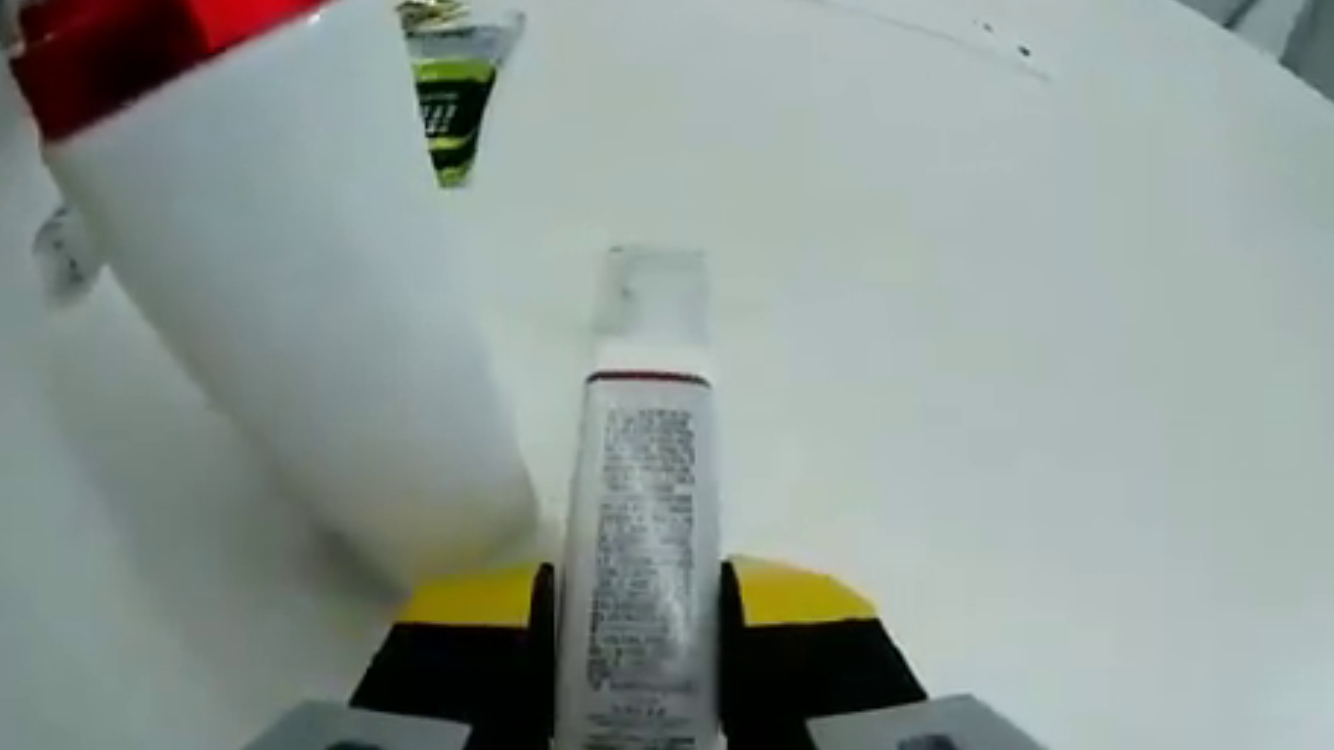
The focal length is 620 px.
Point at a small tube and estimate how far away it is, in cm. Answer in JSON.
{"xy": [637, 622], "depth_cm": 8.9}
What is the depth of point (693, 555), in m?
0.098
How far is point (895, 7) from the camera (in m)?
0.352
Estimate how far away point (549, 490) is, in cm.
14.1
